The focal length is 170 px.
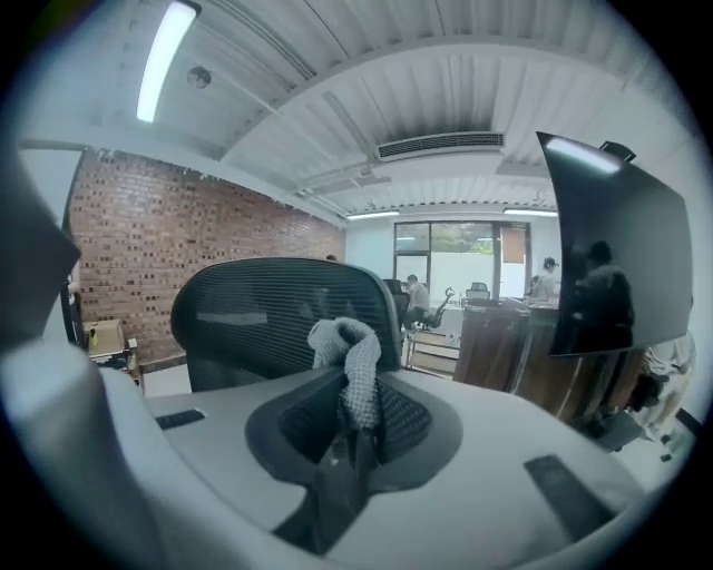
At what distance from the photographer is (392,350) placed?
136 mm

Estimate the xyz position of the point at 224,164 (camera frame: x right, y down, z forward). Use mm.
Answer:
(-1923, -1709, 1752)

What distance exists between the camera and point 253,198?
2.231 m

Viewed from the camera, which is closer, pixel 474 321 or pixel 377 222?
pixel 474 321

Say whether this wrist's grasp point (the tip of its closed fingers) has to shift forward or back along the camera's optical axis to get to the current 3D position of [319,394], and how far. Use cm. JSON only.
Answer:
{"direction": "back", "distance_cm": 4.7}

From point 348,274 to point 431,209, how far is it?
3.674 meters

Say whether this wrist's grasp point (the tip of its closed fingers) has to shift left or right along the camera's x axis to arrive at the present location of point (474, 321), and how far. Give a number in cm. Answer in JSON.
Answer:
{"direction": "right", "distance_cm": 59.5}

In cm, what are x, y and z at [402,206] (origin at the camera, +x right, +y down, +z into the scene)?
(97.9, -164.0, 339.8)

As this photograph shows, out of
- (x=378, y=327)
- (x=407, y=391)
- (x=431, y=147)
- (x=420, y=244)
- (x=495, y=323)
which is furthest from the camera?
(x=420, y=244)

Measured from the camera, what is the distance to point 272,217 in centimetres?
255.0

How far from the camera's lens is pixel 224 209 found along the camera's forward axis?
1872mm

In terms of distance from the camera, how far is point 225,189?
1.843 metres

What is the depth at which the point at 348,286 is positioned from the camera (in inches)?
6.18

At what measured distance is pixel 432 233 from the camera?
10.979 ft

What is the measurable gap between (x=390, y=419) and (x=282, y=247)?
10.027ft

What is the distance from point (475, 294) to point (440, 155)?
7.622 ft

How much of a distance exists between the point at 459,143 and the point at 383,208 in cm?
233.5

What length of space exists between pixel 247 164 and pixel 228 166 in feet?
0.937

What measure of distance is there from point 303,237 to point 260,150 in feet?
5.535

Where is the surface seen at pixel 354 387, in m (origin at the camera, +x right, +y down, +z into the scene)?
(-0.001, 0.050, 0.072)

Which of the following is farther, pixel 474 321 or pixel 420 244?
pixel 420 244

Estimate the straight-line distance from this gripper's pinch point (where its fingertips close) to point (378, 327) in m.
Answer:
0.044

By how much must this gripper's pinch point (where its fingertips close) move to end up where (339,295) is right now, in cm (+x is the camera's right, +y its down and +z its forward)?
(-1.0, -4.0, 5.1)

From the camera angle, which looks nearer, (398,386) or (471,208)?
(398,386)

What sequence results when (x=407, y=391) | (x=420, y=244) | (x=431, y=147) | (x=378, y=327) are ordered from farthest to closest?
(x=420, y=244) → (x=431, y=147) → (x=378, y=327) → (x=407, y=391)

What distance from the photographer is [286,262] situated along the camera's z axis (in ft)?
0.615

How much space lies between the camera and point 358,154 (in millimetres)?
1963
